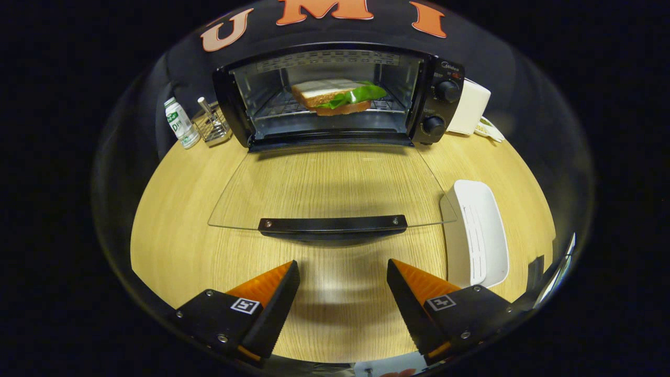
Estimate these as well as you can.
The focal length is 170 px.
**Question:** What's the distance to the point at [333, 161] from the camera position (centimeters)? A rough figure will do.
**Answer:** About 24 centimeters.

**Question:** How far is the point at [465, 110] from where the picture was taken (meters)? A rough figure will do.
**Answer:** About 0.23 meters.

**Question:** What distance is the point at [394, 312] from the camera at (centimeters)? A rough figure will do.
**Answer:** About 13 centimeters.

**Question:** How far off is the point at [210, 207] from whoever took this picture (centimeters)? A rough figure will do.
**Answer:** About 20 centimeters.

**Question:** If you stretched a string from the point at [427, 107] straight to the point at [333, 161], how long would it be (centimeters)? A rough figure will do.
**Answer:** About 16 centimeters.

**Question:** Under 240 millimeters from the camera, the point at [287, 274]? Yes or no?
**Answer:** Yes.

